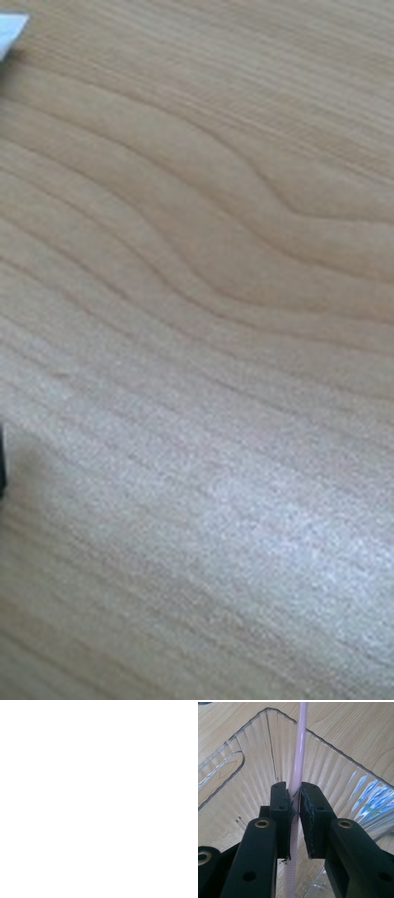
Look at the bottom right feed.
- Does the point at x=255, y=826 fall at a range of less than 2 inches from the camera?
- No
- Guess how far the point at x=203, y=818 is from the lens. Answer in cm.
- It's roughly 18.9 centimetres from the lens.
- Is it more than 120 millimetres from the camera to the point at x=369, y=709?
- Yes
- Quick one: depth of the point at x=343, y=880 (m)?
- About 0.070 metres.
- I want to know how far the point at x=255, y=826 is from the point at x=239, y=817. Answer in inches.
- Looks like 5.0 inches.
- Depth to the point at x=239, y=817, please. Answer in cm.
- Looks like 19.0 centimetres.
